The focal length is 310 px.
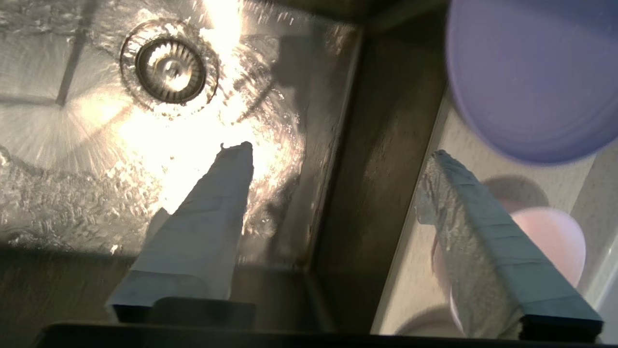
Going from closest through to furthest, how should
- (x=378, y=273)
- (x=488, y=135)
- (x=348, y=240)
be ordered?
1. (x=488, y=135)
2. (x=378, y=273)
3. (x=348, y=240)

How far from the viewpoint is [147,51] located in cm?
38.8

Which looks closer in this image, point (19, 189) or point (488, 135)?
point (488, 135)

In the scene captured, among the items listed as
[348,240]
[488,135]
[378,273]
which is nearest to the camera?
[488,135]

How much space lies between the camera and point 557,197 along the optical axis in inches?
11.34

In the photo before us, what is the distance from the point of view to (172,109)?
1.359 ft

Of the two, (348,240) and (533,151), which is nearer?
(533,151)

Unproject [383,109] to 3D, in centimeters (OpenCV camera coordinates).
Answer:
(8.1, -7.3, 34.6)

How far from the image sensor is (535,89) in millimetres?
242

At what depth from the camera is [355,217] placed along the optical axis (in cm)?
38.7

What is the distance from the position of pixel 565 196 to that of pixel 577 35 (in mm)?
143

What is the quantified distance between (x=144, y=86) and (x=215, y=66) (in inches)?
3.71

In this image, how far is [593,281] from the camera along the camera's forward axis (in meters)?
0.281

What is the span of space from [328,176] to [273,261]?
15.6 cm

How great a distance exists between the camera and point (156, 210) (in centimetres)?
44.3

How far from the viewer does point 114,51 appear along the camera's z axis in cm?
38.1

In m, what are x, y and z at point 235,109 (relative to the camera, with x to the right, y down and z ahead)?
(-0.104, -0.092, 0.432)

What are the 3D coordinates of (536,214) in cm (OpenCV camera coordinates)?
(17.4, 3.0, 23.6)

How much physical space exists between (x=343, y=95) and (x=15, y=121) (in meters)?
0.421

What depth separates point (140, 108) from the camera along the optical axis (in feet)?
1.332

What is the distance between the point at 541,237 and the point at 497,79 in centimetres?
13.8

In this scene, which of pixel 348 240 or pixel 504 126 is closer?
pixel 504 126

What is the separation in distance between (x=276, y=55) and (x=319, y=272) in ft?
1.051
